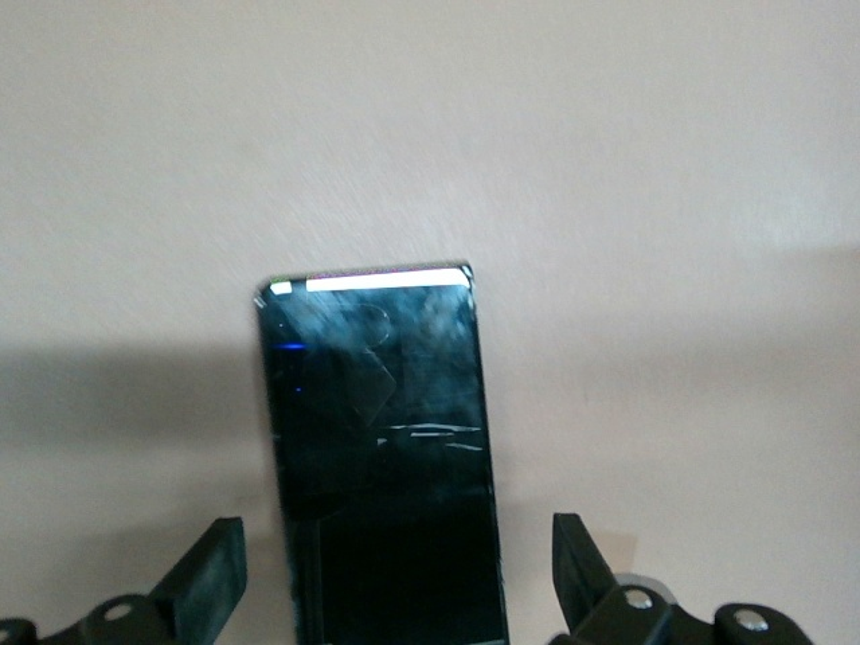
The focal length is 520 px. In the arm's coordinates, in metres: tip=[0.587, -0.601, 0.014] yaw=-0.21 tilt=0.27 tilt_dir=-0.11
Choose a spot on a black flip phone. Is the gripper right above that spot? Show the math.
Black flip phone: pixel (374, 382)
Going straight down, the gripper lands at: (391, 504)
Offset right in the picture ≈ -0.005 m
Offset up in the picture ≈ 0.043 m
Picture right, in the arm's axes = (cos(yaw), sin(yaw)) = (cos(-0.21), sin(-0.21)) = (0.978, -0.208)
Picture up, in the arm's axes = (-sin(yaw), cos(yaw)) = (0.208, 0.978)
Move = offset right × picture right + offset up × picture up = -0.005 × (0.978, -0.208) + 0.043 × (0.208, 0.978) = (0.004, 0.043) m
Target = tip + move = (0.587, -0.601) + (0.004, 0.043) = (0.591, -0.558) m
Distance to move = √(0.004² + 0.043²) = 0.043 m
Lined up (within 0.02 m)? 0.043 ≥ 0.02, so no
